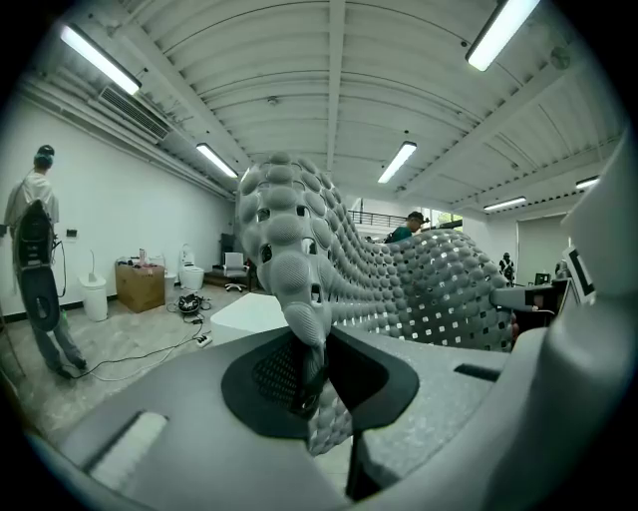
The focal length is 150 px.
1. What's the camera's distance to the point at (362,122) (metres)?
roughly 1.590 m
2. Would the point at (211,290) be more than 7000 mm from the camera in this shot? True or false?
false
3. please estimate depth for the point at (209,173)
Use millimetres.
roughly 2996 mm
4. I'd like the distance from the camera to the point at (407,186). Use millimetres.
roughly 3080 mm
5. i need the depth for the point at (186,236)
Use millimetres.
roughly 2936 mm
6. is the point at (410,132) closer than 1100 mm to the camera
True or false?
false
